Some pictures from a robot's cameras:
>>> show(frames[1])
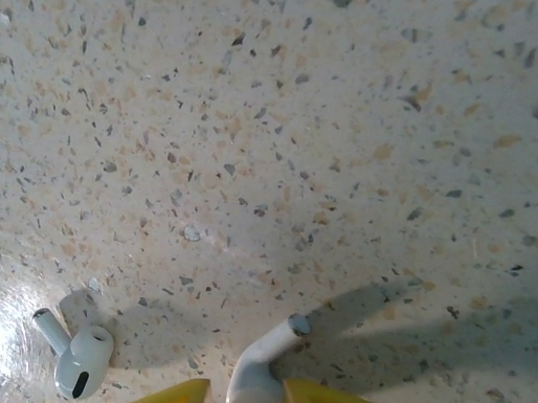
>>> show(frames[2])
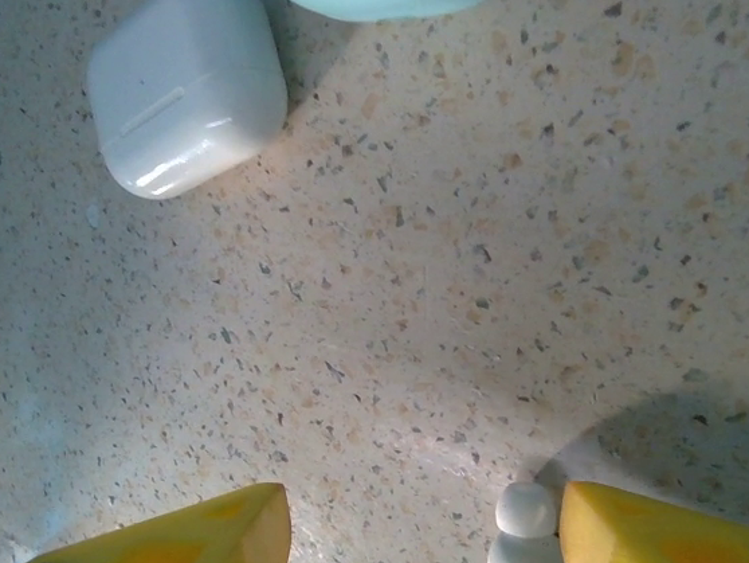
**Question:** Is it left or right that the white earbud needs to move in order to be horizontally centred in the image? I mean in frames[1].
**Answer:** right

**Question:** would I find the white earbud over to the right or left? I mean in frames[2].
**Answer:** right

